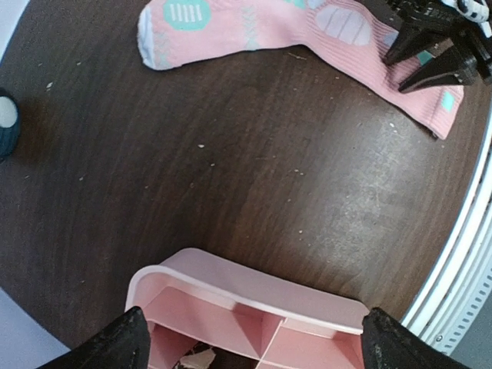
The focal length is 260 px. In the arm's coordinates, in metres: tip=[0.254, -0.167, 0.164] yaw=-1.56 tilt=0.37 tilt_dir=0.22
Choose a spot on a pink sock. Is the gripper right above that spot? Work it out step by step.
Pink sock: at (181, 32)
Going straight down, the gripper lands at: (268, 237)
Offset right in the image ≈ -0.086 m
Offset up in the image ≈ 0.206 m
Image right, in the arm's axes = (cos(yaw), sin(yaw)) = (cos(-1.56), sin(-1.56)) = (0.011, -1.000)
Image up, in the arm's axes = (-sin(yaw), cos(yaw)) = (1.000, 0.011)
Move = offset right × image right + offset up × image up = -0.086 × (0.011, -1.000) + 0.206 × (1.000, 0.011) = (0.205, 0.088) m
Goal = tip + move = (0.254, -0.167) + (0.205, 0.088) = (0.459, -0.079) m
Length of the move = √(0.205² + 0.088²) = 0.223 m
Lined up (within 0.02 m)? 0.223 ≥ 0.02, so no
